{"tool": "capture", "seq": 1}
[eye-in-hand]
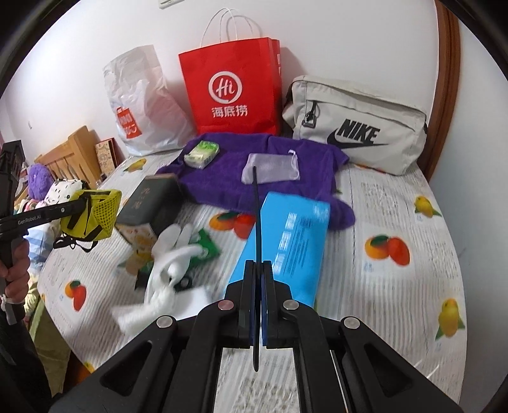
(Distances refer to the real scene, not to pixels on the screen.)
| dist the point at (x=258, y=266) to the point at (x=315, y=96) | 40 centimeters. |
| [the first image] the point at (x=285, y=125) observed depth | 49 centimeters. |
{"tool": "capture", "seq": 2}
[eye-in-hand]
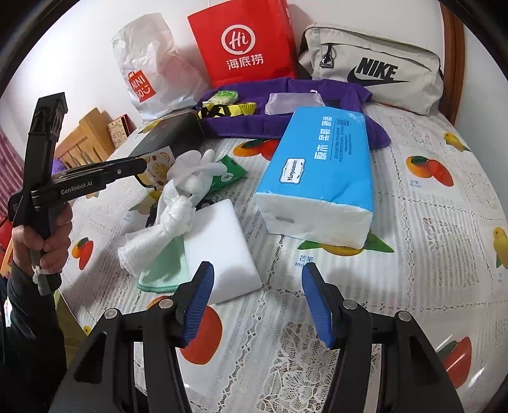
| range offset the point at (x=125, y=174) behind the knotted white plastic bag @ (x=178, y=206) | 3 centimeters. |
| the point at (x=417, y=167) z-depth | 19 centimeters. |
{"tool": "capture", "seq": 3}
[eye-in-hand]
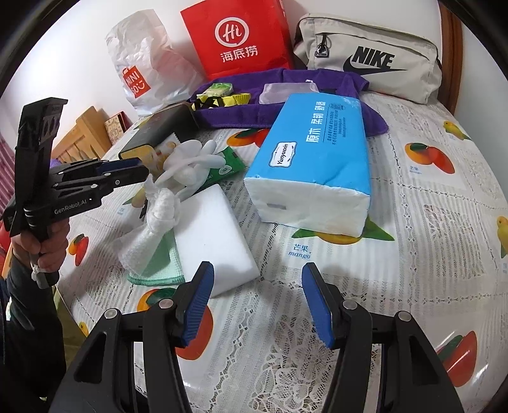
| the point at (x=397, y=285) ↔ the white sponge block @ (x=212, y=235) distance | 15 centimeters. |
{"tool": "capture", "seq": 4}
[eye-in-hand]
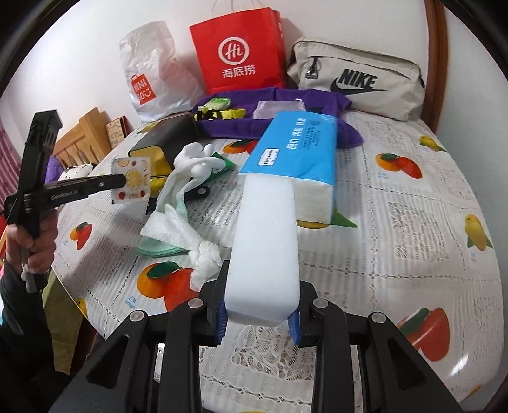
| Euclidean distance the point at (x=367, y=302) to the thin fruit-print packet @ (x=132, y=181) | 29 centimeters. |
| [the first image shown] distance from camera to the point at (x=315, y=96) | 36 centimeters. |
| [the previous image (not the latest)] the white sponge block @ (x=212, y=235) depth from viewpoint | 14 centimeters. |
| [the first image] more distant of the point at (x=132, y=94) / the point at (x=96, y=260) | The point at (x=132, y=94). |
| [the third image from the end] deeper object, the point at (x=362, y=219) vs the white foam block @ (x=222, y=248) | The white foam block @ (x=222, y=248). |
